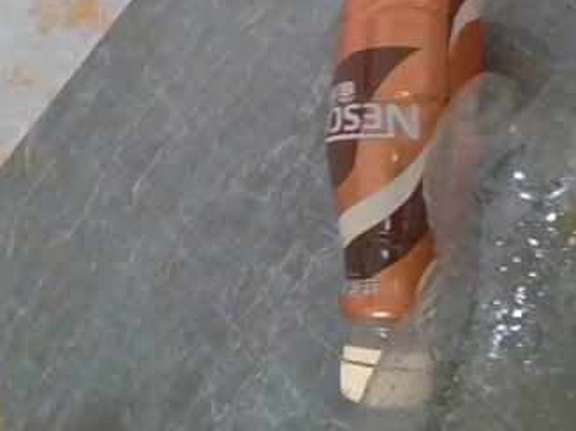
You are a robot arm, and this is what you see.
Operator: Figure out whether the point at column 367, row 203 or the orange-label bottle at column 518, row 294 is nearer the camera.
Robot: The orange-label bottle at column 518, row 294
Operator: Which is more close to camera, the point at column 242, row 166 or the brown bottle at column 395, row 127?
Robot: The brown bottle at column 395, row 127
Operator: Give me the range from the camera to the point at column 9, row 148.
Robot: 55.4 cm
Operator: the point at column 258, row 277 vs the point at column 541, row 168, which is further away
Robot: The point at column 258, row 277
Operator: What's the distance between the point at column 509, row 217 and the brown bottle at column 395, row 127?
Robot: 5.8 cm
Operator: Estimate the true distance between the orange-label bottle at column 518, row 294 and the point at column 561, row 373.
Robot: 2.6 cm
